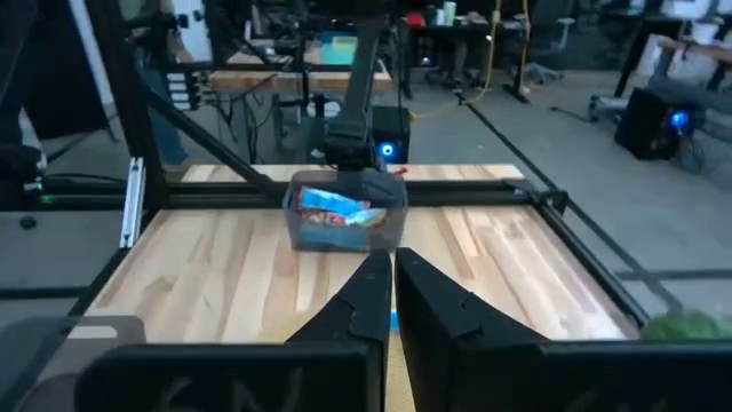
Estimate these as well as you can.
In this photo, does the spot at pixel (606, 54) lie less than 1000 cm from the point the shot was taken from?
Yes
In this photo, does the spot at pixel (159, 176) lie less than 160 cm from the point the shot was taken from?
Yes
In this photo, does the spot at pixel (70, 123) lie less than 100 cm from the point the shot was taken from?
No
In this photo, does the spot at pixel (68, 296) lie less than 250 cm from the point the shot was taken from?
Yes
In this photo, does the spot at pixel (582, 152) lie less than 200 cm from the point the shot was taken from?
No
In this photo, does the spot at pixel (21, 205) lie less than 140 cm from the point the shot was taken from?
Yes
